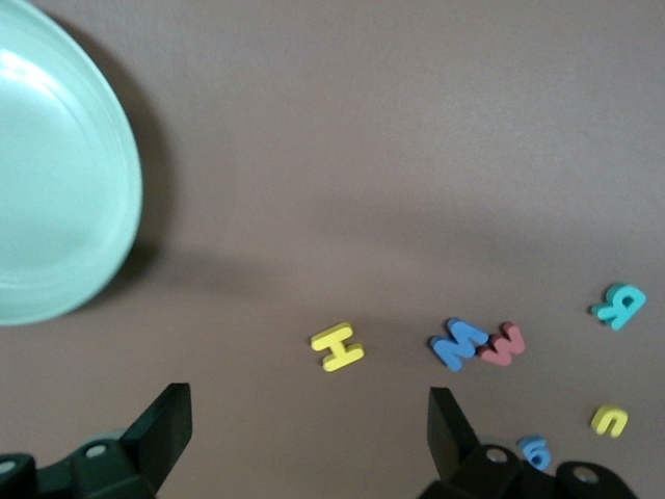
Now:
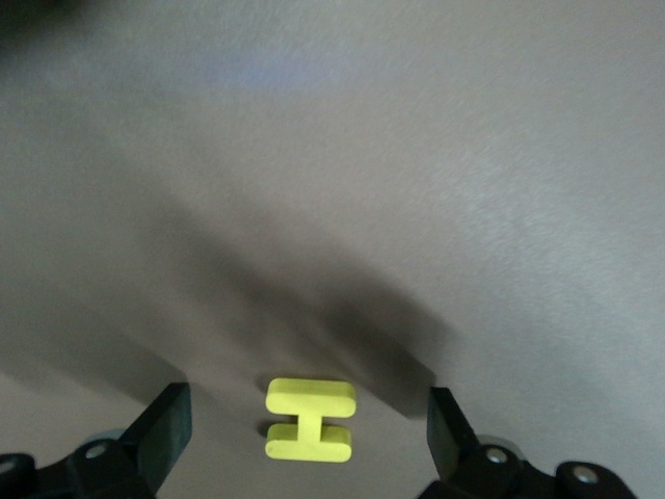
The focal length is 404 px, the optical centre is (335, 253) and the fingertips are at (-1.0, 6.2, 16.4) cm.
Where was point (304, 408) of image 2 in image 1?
[330, 341]
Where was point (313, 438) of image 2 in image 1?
[341, 352]
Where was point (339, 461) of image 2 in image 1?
[359, 357]
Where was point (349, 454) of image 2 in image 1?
[363, 352]
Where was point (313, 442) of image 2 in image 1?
[342, 354]
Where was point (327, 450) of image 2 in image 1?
[351, 355]
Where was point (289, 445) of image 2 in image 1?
[333, 361]
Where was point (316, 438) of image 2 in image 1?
[342, 352]
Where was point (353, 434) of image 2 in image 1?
[361, 343]
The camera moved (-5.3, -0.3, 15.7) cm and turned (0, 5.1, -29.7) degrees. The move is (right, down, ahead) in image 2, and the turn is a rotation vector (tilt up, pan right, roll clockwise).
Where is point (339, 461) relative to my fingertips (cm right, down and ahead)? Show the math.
In image 1: (359, 357)
Lens distortion: small
With the camera's turn undone = (359, 357) rotated by (0, -5.1, 29.7) degrees = (270, 347)
Disparity in y = 347 - 461 = -114 px
Pixels from centre = 347 - 253 = 94 px
Depth = (focal length * move down - pixels from centre * move ahead) / disparity = (404 * (-0.3) - 94 * 15.7) / (-114) = (-121.2 - 1475.8) / (-114) = -1597 / (-114) = 14.0 cm
Right of the camera = (x - centre x) * depth / focal length = (339 - 335) * 14.0 / 404 = 0.1 cm
Down from the camera = (y - centre y) * depth / focal length = (461 - 253) * 14.0 / 404 = 7.2 cm
From the fingertips = (right, down, depth) - fingertips = (0.1, 7.2, 14.0) - (-1.0, 6.2, 16.4) = (1.1, 1.0, -2.4) cm
If I closed now, would that point be between the fingertips? maybe
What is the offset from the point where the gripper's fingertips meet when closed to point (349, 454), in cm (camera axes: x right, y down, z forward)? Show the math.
In image 1: (363, 352)
Lens distortion: small
With the camera's turn undone = (363, 352) rotated by (0, -5.1, 29.7) degrees = (276, 344)
Disparity in y = 344 - 454 = -110 px
Pixels from centre = 344 - 253 = 91 px
Depth = (focal length * move down - pixels from centre * move ahead) / disparity = (404 * (-0.3) - 91 * 15.7) / (-110) = (-121.2 - 1428.7) / (-110) = -1549.9 / (-110) = 14.1 cm
Right of the camera = (x - centre x) * depth / focal length = (349 - 335) * 14.1 / 404 = 0.5 cm
Down from the camera = (y - centre y) * depth / focal length = (454 - 253) * 14.1 / 404 = 7.0 cm
From the fingertips = (right, down, depth) - fingertips = (0.5, 7.0, 14.1) - (-1.0, 6.2, 16.4) = (1.5, 0.8, -2.3) cm
If I closed now, would that point be between the fingertips? yes
